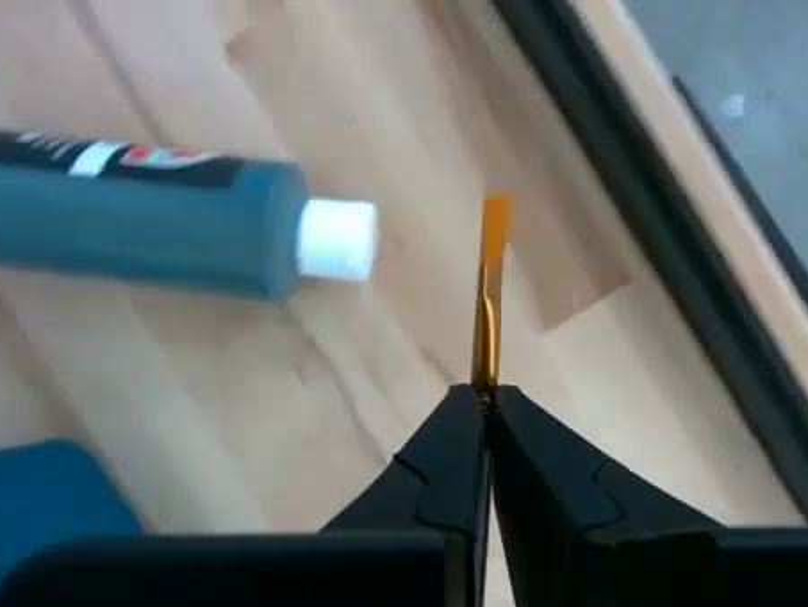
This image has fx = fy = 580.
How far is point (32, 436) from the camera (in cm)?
24.0
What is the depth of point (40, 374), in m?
0.239
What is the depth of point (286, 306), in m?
0.233
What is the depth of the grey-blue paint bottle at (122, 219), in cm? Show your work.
Physical size ≈ 4.5 cm
Opposite edges: (115, 275), (132, 144)
Apparent size = √((132 - 115)² + (275 - 144)²) = 132 px
Depth = focal length × physical size / apparent size = 580 × 4.5 / 132 = 19.8 cm
